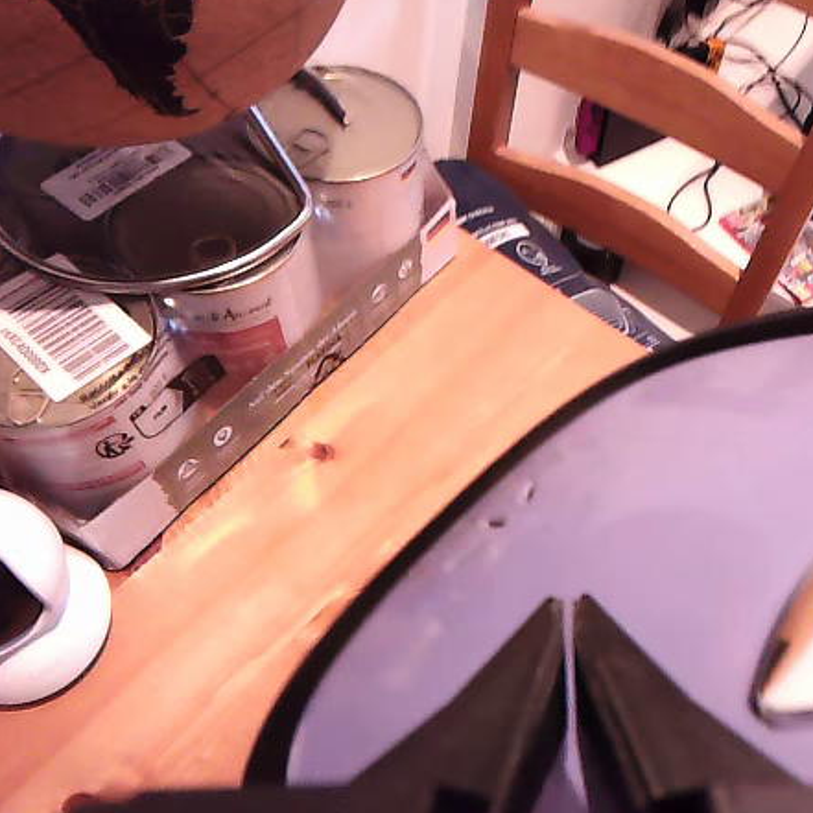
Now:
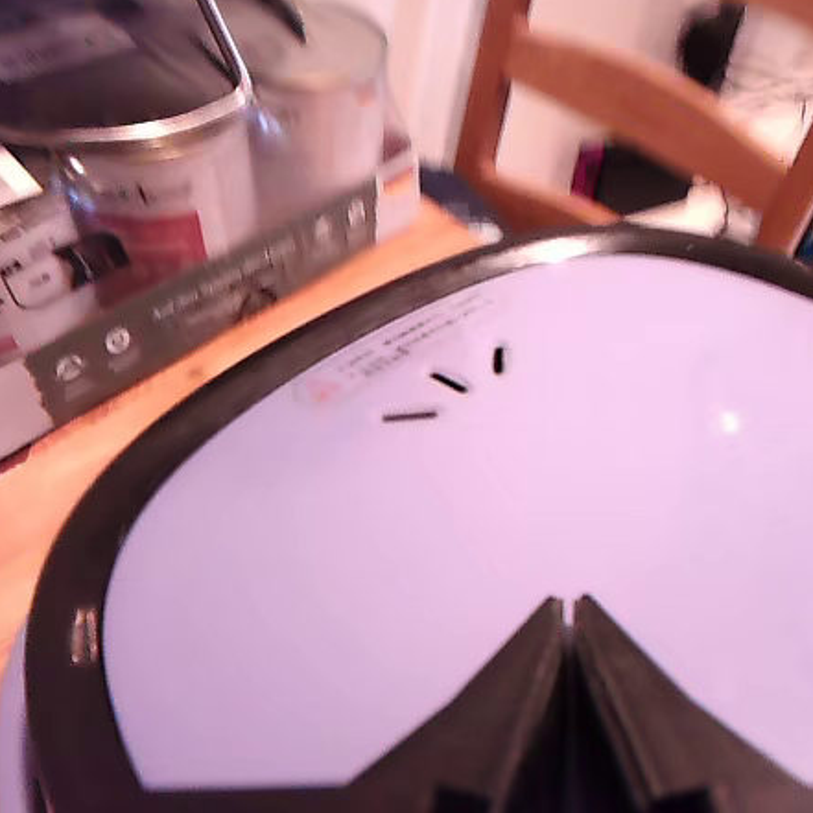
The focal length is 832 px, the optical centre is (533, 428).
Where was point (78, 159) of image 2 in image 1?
[172, 297]
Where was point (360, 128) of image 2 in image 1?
[404, 201]
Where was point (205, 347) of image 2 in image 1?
[290, 414]
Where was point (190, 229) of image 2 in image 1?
[272, 330]
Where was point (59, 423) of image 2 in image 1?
[182, 510]
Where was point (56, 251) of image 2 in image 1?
[169, 384]
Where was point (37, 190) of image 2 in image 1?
[148, 340]
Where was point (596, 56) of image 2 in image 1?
[603, 42]
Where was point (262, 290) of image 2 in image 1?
[332, 356]
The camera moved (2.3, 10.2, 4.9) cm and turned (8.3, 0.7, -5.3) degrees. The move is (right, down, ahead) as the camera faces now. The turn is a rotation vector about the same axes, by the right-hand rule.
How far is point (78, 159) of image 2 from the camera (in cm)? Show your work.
Same point in image 1: (172, 297)
Lens distortion: small
With the camera's turn undone = (172, 297) rotated by (-8.3, -0.7, 5.3) degrees = (173, 385)
Shift in y = 385 − 159 = 226 px
Pixels from centre = 385 − 428 = -43 px
Depth = (focal length × move down − pixels from centre × move ahead) ÷ shift = (832 × 10.2 − (-43) × 4.9) ÷ 226 = (8486.4 − (-210.7)) ÷ 226 = 8697.1 ÷ 226 = 38.5 cm
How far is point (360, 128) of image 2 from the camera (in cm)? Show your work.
Same point in image 1: (404, 201)
Lens distortion: small
With the camera's turn undone = (404, 201) rotated by (-8.3, -0.7, 5.3) degrees = (413, 315)
Shift in y = 315 − 128 = 187 px
Pixels from centre = 315 − 428 = -113 px
Depth = (focal length × move down − pixels from centre × move ahead) ÷ shift = (832 × 10.2 − (-113) × 4.9) ÷ 187 = (8486.4 − (-553.7)) ÷ 187 = 9040.1 ÷ 187 = 48.3 cm
